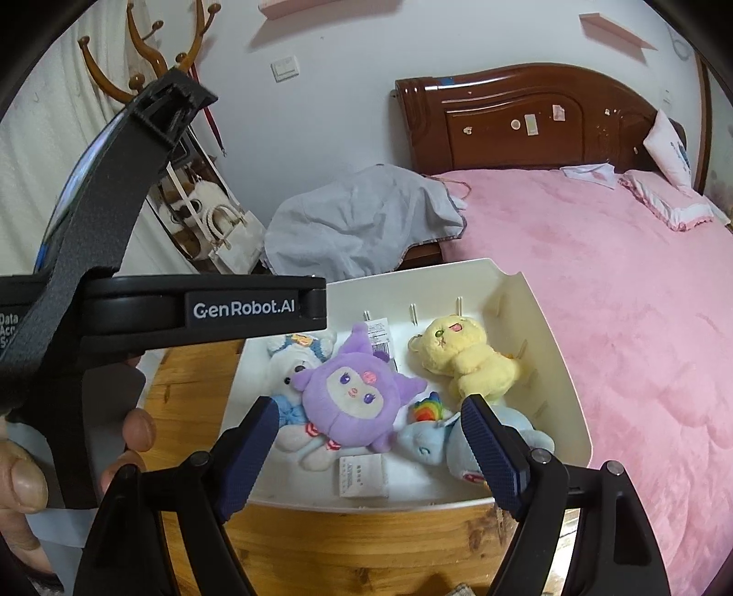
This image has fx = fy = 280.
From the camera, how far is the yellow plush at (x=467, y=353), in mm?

Somewhere near 258mm.

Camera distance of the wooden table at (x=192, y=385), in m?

I'd say 0.389m.

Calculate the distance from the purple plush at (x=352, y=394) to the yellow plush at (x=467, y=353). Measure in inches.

Just about 4.5in.

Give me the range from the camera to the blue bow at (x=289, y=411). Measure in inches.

I'd estimate 11.2in.

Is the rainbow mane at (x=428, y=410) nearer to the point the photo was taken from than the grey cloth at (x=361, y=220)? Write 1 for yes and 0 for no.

1

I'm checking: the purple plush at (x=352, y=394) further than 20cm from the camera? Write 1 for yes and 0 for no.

1

